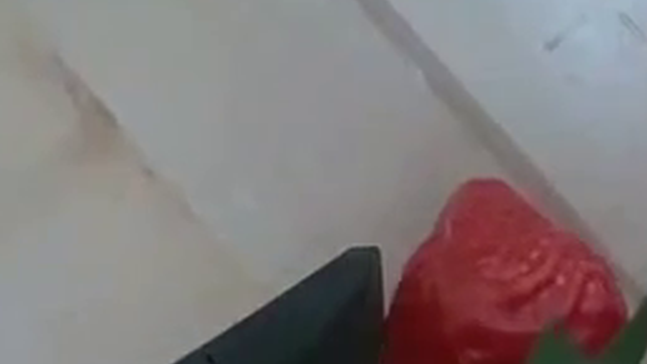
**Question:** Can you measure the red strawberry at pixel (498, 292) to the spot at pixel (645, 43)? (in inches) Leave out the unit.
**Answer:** 1.9

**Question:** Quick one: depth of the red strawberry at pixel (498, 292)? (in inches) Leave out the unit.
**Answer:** 4.0

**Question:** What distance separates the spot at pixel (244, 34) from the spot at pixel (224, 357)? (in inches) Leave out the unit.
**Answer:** 2.6

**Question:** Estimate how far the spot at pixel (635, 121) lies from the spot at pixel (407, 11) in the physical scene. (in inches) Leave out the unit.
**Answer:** 1.5

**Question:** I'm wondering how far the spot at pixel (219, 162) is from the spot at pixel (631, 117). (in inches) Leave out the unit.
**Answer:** 2.5

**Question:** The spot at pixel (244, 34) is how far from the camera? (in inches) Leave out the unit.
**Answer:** 5.2

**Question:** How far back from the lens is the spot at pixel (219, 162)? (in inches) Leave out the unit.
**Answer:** 5.1

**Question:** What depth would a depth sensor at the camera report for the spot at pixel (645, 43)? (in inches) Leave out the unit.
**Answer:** 4.7

